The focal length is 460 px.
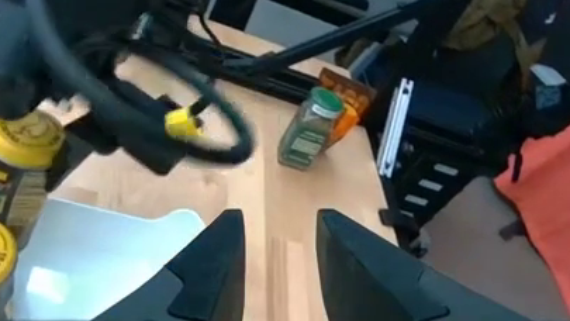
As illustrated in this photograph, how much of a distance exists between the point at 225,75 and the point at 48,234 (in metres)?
0.383

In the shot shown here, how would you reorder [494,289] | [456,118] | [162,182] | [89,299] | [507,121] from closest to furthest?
[89,299], [162,182], [507,121], [456,118], [494,289]

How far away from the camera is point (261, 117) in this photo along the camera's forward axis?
673 millimetres

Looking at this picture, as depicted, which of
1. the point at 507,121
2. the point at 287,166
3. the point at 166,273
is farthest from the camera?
the point at 507,121

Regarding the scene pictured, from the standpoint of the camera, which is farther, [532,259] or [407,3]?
[532,259]

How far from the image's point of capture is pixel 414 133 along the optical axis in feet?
2.665

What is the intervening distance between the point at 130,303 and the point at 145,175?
45.7 centimetres

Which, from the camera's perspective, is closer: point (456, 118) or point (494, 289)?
point (456, 118)

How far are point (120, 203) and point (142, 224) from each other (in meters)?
0.078

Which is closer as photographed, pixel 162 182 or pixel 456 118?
pixel 162 182

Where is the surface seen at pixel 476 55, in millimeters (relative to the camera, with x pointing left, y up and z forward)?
(-703, 390, 1770)

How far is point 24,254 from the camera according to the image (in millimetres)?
373

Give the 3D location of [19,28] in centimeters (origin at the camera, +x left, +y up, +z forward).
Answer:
(11.6, 5.7, 18.5)

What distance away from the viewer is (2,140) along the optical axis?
24.8cm

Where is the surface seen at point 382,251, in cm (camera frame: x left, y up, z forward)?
(-1.7, -1.6, 8.3)

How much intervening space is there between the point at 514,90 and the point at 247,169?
148.8 centimetres

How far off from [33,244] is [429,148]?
0.652 metres

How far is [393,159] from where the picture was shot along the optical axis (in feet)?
2.342

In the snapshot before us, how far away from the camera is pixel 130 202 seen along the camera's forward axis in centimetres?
46.5

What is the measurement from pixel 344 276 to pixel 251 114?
1.943ft

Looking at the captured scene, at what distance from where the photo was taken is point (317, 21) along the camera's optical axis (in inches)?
39.48

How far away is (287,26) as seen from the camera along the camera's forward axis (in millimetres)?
991

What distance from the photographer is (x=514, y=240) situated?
2.314 meters
